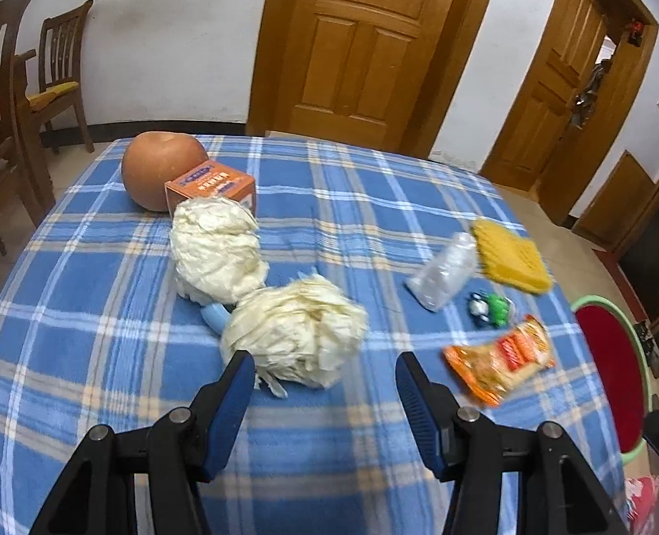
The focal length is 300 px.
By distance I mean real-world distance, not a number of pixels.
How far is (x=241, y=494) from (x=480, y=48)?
65.92 inches

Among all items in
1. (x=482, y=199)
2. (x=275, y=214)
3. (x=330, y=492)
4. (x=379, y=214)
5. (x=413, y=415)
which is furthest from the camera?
(x=482, y=199)

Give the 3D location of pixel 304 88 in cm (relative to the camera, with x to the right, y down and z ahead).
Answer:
(-13.7, -99.3, 143.1)

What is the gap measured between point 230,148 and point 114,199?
0.14 meters

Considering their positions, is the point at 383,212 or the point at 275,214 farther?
the point at 383,212

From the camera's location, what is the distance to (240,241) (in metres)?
0.15

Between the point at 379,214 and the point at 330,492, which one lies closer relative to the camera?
the point at 330,492

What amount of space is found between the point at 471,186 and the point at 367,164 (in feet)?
0.50

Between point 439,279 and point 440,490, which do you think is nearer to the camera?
point 440,490

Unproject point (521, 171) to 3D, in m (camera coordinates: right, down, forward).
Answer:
(1.478, -0.754, 1.874)

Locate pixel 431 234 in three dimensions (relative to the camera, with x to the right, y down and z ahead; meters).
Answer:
(0.097, -0.032, 0.270)

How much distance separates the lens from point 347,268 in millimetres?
217

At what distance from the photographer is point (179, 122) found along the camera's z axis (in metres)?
1.31

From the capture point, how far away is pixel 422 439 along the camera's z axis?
0.256ft

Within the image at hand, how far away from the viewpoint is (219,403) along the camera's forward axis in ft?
0.26

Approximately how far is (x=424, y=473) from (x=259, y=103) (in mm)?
1574

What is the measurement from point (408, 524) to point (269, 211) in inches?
9.55

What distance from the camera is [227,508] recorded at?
99 mm

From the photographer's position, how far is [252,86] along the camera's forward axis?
1.20m

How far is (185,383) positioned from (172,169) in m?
0.15

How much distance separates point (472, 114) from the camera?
51.14 inches

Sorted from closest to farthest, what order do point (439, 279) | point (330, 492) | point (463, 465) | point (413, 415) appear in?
point (463, 465) → point (413, 415) → point (330, 492) → point (439, 279)

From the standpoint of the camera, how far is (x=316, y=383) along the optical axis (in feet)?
0.47
